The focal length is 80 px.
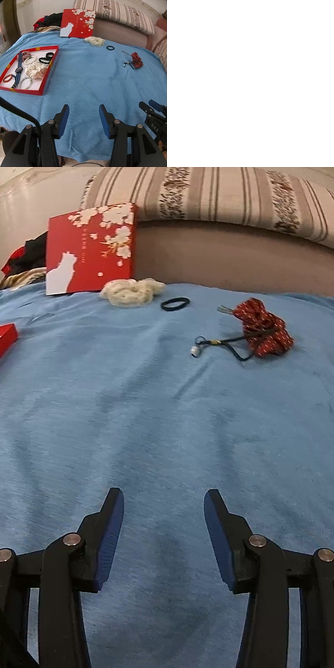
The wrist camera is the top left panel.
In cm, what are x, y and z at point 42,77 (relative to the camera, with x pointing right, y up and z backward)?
(-14.1, 2.1, -24.3)

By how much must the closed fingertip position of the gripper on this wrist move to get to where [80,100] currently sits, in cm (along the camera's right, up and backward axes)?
(-1.0, -0.9, -9.1)

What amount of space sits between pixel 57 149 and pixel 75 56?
0.353 meters

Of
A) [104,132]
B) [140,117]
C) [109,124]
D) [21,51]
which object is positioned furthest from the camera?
[21,51]

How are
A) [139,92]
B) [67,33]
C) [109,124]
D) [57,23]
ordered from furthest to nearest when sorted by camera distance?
[57,23]
[67,33]
[139,92]
[109,124]

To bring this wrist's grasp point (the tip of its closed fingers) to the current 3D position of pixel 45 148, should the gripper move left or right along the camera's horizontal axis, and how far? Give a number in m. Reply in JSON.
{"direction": "left", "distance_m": 0.032}

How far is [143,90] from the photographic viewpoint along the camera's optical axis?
10.35 inches

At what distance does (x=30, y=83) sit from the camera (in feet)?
0.765

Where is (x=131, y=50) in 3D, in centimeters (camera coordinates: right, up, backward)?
(36.4, 25.1, -48.1)

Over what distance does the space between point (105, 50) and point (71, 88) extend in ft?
1.020

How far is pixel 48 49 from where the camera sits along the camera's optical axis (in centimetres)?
35.8

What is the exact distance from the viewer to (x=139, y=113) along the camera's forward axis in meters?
0.201

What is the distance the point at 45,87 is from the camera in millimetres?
237

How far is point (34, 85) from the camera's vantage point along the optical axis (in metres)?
0.232

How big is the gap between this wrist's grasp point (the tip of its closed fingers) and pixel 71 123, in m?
0.085

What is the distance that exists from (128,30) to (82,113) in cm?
71.9

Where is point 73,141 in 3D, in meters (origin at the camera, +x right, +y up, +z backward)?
(-0.025, -0.141, -0.152)

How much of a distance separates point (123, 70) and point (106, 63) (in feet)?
0.270

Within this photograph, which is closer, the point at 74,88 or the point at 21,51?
the point at 74,88

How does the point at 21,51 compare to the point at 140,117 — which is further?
the point at 21,51

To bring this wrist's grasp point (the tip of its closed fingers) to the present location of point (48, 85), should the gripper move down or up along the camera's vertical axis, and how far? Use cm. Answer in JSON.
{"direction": "up", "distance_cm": 3.3}

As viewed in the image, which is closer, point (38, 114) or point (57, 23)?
point (38, 114)

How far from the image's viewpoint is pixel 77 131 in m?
0.168

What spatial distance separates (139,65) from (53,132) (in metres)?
0.445

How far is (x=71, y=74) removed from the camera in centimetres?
28.0

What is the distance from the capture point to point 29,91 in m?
0.200

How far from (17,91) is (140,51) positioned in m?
0.822
